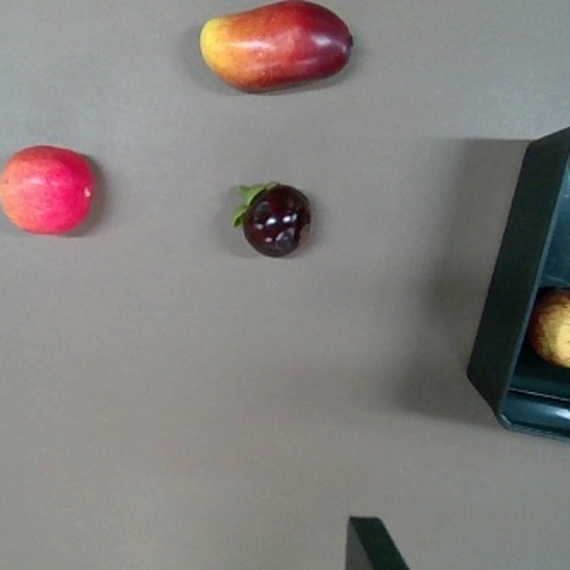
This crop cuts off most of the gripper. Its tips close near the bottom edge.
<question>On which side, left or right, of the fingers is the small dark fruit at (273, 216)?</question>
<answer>right</answer>
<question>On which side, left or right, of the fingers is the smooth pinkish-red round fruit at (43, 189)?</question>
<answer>left</answer>
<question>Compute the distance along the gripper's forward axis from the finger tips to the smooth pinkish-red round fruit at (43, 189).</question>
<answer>394 millimeters</answer>
